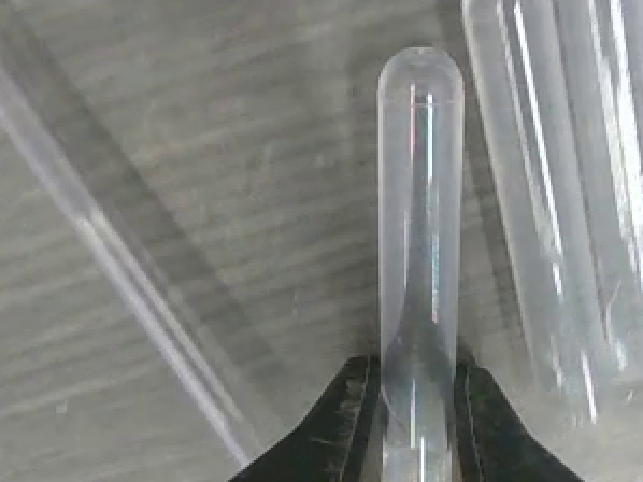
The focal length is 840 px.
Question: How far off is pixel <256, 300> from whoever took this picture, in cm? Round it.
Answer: 15

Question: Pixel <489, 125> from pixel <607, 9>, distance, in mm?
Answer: 24

